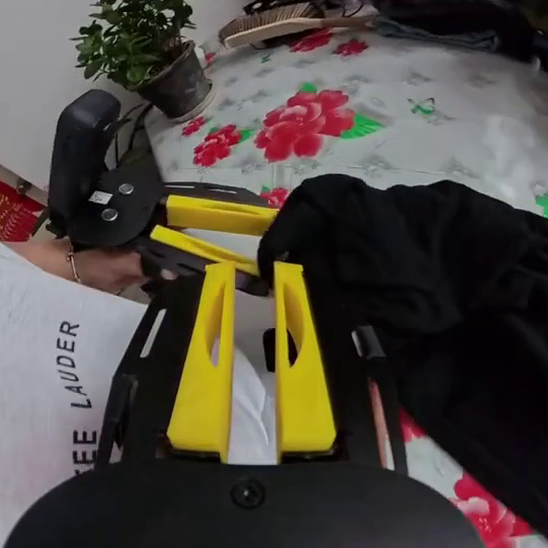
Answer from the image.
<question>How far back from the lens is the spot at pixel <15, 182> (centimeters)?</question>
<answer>Approx. 99.2 cm</answer>
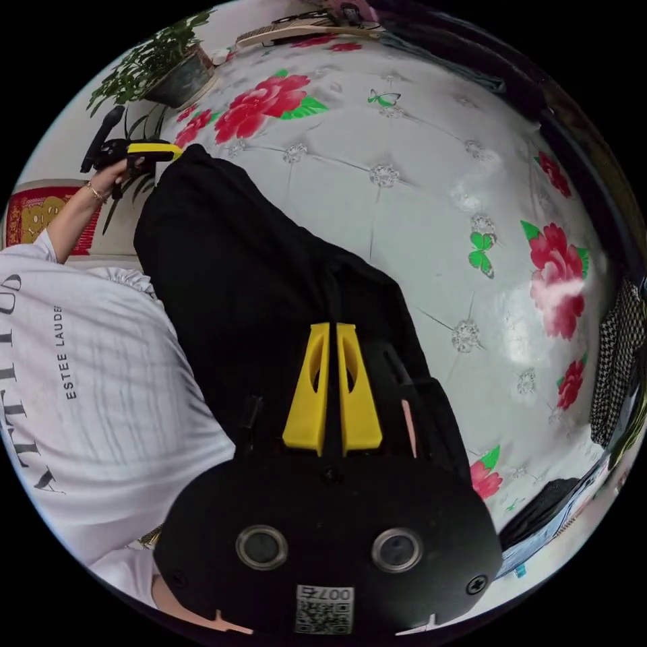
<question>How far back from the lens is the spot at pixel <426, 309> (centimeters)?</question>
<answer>Approx. 16.9 cm</answer>
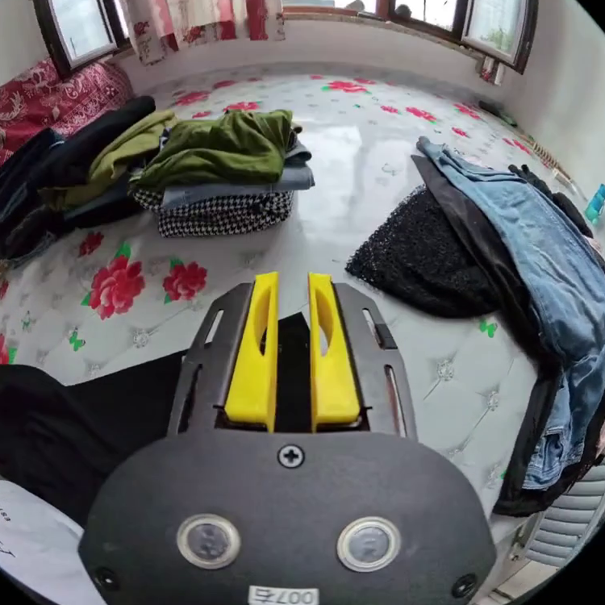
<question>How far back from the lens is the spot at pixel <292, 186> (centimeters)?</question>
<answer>Approx. 30.4 cm</answer>
